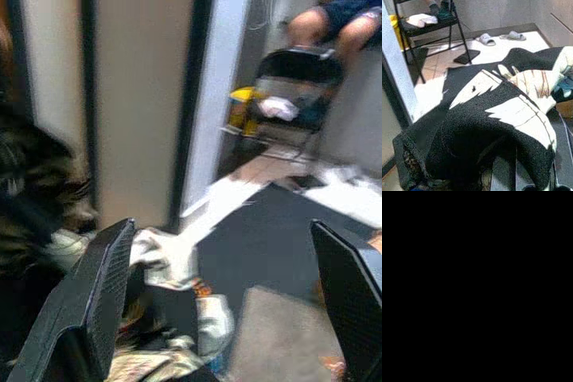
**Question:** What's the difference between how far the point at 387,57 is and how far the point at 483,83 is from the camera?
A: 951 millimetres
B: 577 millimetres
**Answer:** A: 951 millimetres

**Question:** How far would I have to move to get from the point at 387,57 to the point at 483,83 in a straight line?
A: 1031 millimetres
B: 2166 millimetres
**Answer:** A: 1031 millimetres

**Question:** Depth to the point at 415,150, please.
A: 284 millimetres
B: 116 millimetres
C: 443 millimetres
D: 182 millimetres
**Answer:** B: 116 millimetres

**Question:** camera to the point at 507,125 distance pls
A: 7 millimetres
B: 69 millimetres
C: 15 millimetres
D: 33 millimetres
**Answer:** B: 69 millimetres

